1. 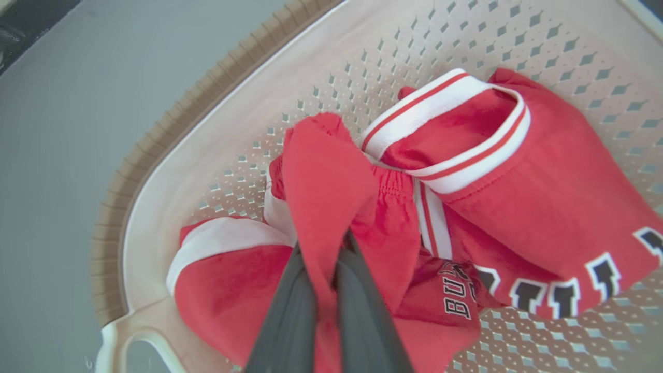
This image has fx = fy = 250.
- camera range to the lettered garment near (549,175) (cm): 12
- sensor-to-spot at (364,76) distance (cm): 17
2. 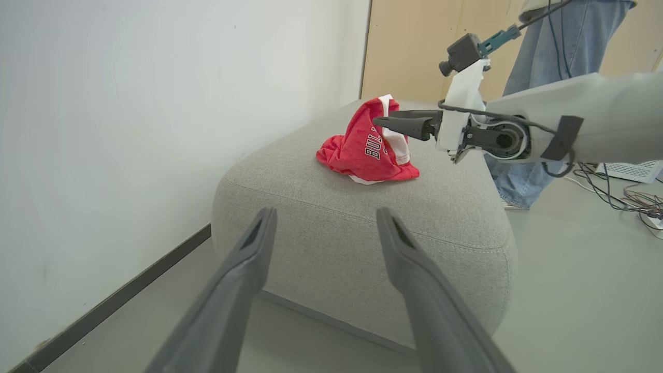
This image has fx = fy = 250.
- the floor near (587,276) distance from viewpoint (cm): 75
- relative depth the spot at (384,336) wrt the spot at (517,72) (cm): -63
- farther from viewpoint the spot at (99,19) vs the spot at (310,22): spot at (310,22)
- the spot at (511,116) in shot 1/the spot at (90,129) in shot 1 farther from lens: spot at (90,129) in shot 1
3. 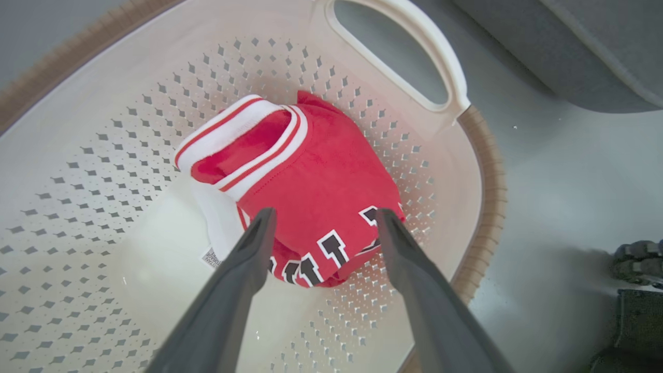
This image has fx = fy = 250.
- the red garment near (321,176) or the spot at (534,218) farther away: spot at (534,218)
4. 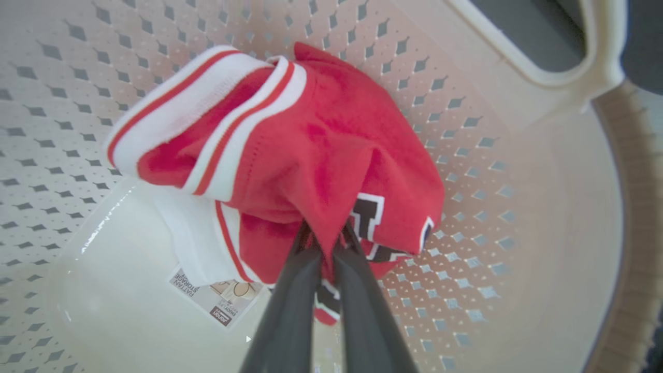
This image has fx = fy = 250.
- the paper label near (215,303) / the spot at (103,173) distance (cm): 12
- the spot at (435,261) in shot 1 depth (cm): 19
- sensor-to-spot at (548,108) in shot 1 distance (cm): 15
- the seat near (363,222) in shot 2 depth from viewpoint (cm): 39
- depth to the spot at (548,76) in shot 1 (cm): 16
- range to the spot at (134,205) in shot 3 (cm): 23
